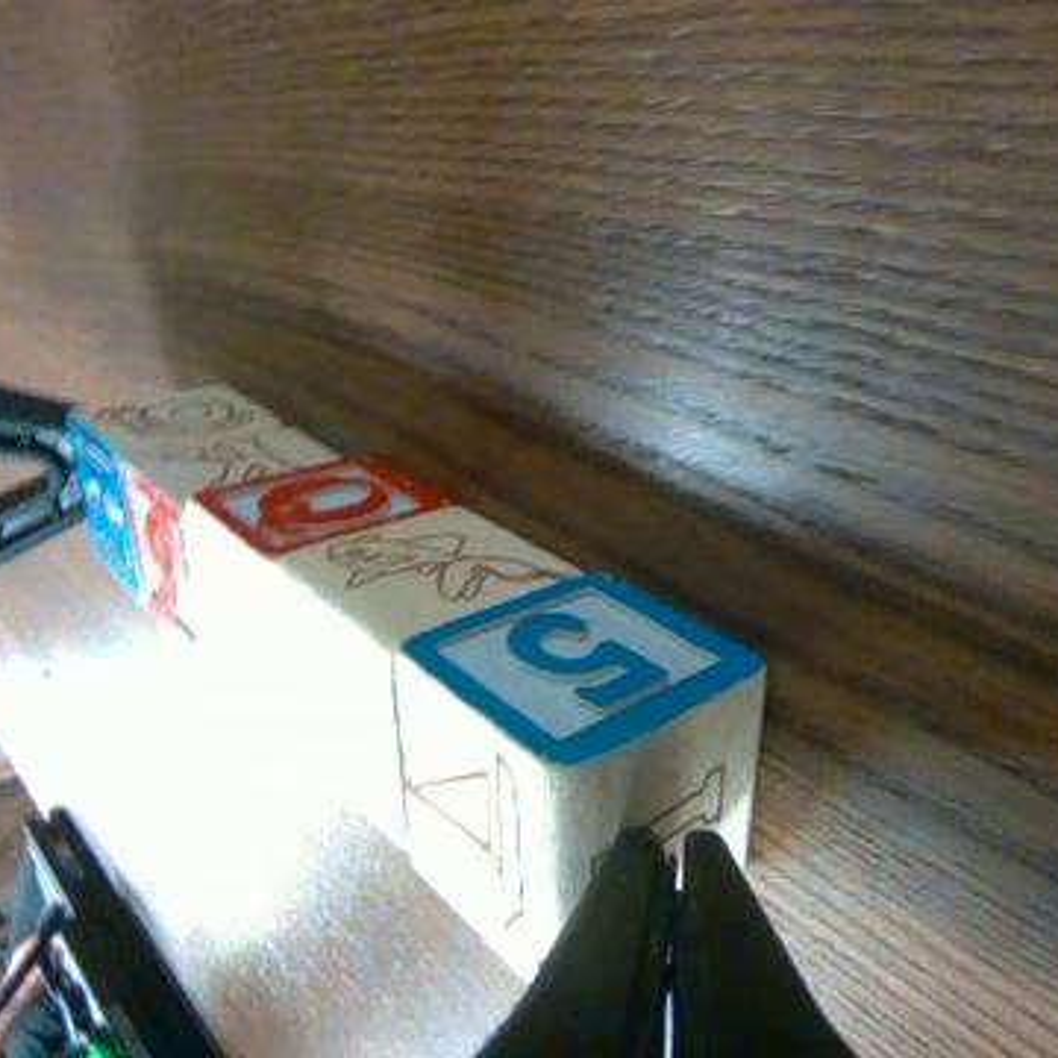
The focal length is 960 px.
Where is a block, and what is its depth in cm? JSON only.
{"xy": [577, 695], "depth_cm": 9.8}
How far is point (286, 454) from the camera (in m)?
0.165
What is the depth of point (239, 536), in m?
0.129
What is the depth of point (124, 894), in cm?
46.6
